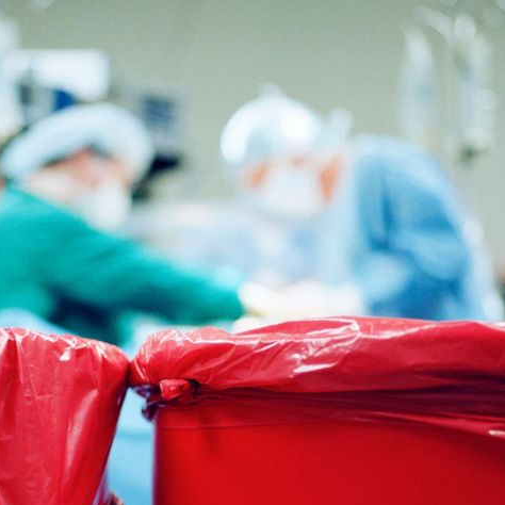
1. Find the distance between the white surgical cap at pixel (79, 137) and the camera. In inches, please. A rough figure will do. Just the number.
110
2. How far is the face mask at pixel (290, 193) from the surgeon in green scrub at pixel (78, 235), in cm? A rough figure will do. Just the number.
54
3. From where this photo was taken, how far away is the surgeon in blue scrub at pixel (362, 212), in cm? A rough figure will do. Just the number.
281
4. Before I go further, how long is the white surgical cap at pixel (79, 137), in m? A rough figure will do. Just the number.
0.27
